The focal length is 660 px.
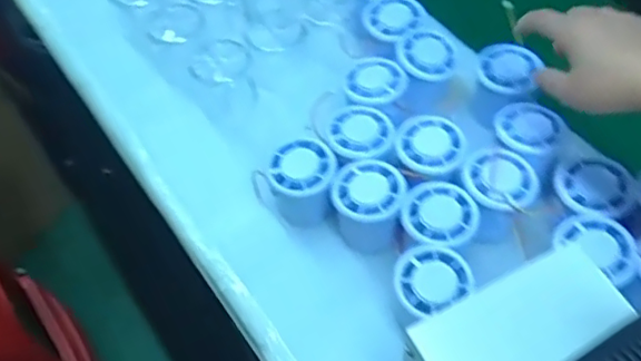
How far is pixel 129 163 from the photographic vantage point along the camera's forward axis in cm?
61.6

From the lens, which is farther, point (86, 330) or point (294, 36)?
point (86, 330)

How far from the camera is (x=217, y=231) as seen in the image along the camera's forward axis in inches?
22.20

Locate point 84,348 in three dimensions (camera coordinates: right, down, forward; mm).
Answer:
(-417, 295, 1155)

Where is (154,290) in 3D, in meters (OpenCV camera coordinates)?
(-0.342, 0.226, 1.350)

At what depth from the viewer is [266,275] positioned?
545 millimetres

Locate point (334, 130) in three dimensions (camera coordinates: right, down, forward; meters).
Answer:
(0.011, -0.041, 0.537)

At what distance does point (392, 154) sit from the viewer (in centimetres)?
52.5

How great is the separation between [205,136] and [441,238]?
25.6 centimetres

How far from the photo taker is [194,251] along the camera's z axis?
21.92 inches

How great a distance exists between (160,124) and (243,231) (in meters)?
0.150

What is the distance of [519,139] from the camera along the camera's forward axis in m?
0.519

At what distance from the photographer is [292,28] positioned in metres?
0.633

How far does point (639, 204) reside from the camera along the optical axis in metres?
0.485

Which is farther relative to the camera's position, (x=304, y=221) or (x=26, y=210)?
(x=26, y=210)

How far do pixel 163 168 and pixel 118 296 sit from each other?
85.4 cm

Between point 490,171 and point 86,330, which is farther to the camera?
point 86,330

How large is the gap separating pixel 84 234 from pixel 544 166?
1.143 metres

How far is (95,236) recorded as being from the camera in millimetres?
1426

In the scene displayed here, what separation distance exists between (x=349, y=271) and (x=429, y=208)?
0.288 ft

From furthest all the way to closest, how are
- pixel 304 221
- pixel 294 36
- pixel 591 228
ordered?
pixel 294 36 → pixel 304 221 → pixel 591 228

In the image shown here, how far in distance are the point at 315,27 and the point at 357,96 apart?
0.106m

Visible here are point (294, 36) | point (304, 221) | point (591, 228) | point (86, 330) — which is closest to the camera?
point (591, 228)
